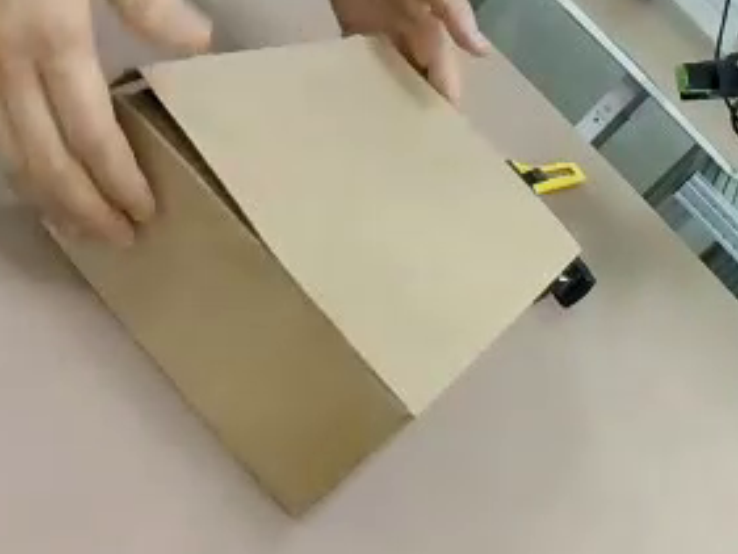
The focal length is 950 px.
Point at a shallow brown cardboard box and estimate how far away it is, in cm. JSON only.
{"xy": [340, 245], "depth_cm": 40.0}
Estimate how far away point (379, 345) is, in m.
0.374
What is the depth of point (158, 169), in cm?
37.2
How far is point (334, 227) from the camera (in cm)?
40.6
